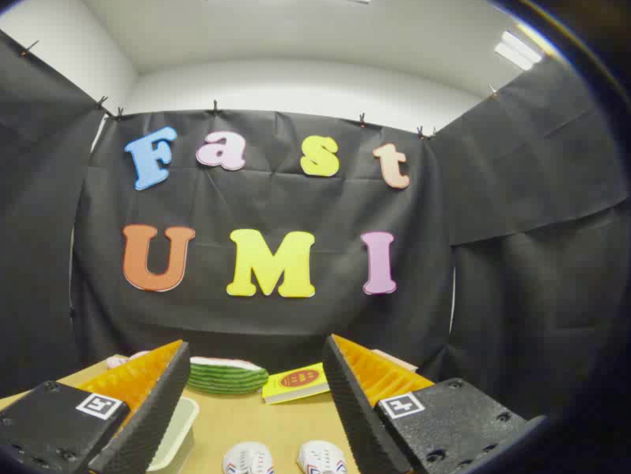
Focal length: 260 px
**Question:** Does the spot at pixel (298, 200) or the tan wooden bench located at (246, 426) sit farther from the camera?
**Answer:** The spot at pixel (298, 200)

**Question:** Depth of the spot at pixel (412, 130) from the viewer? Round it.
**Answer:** 1.35 meters

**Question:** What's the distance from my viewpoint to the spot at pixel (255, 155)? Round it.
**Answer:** 1.02 meters

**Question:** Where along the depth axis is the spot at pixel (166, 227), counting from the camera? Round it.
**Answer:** 0.89 meters

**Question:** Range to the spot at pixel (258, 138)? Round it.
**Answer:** 1.04 meters

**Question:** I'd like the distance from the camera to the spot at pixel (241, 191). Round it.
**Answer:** 0.98 meters

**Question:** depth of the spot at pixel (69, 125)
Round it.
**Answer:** 0.62 meters

